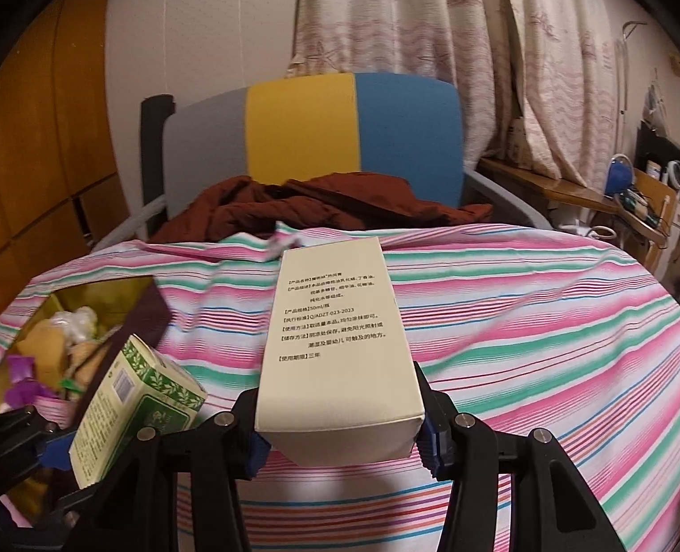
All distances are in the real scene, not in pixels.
The spot at pixel (216, 251) and the spot at pixel (391, 436) sit about 358 mm from each other.
In camera coordinates, the spot at pixel (217, 407) has a depth of 174 mm.
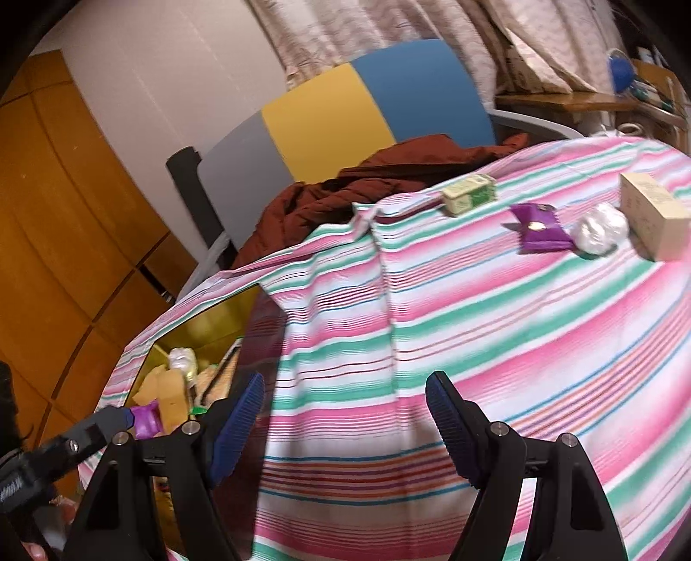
The spot at pixel (393, 460) and the spot at pixel (150, 145) sit about 1631 mm from each other.
In camera coordinates, the spot at pixel (176, 332) has a depth of 354 mm.
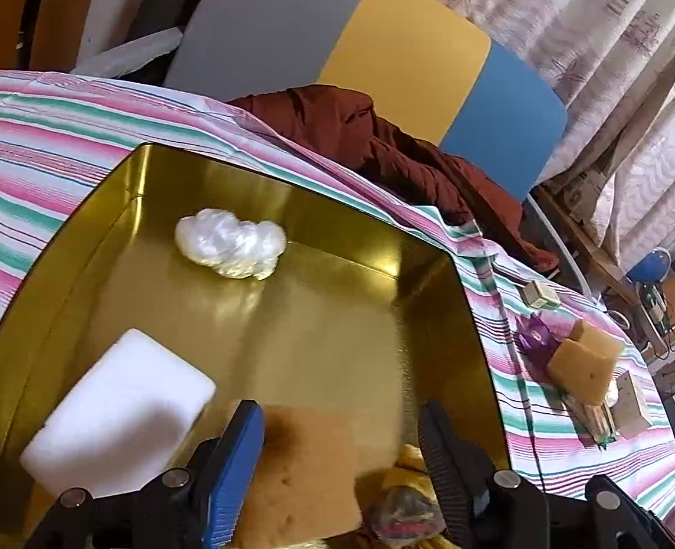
The spot at pixel (272, 103) and the spot at pixel (275, 181) sit about 318 mm from each other.
In camera coordinates, the spot at pixel (230, 494) has a depth of 77 mm.
